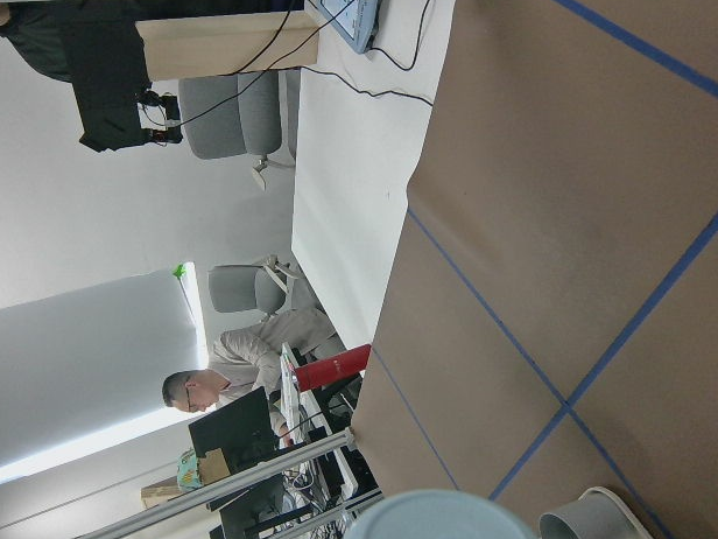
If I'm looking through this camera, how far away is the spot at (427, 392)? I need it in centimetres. 101.0 centimetres
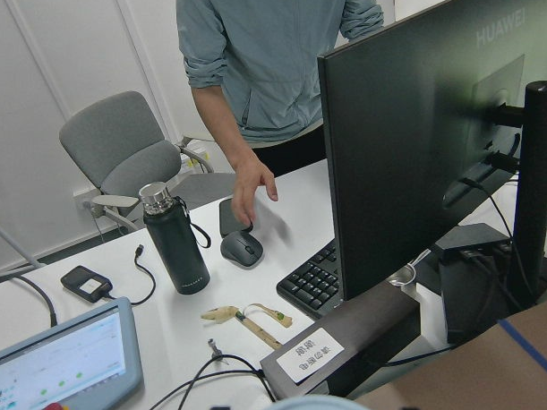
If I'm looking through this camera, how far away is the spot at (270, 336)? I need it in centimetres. 67.9 centimetres
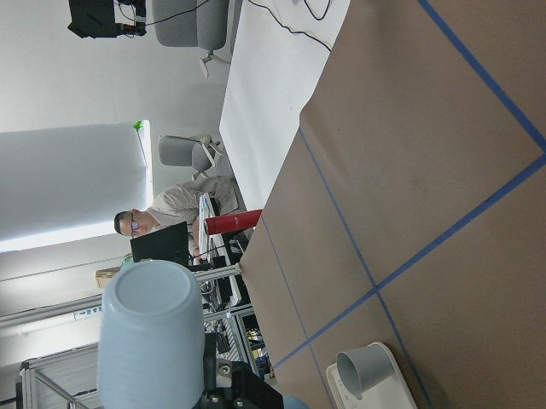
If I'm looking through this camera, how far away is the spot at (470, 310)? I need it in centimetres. 53.2 centimetres
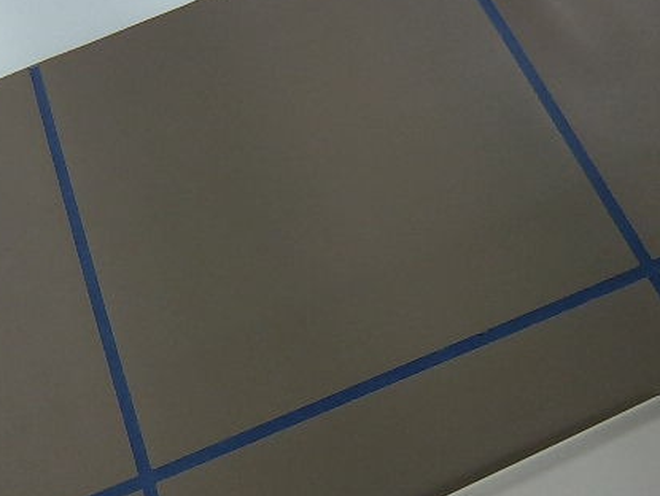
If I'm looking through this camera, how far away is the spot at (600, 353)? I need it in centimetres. 52.8 centimetres
